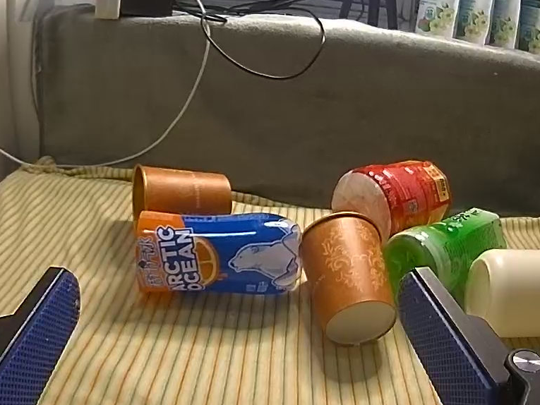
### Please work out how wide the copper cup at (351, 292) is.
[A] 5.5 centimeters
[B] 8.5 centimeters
A

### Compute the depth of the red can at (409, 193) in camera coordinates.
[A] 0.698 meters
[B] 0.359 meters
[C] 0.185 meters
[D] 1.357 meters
B

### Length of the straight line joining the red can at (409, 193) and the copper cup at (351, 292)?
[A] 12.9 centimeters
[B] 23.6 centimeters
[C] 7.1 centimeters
A

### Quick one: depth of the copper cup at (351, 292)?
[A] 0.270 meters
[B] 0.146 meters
A

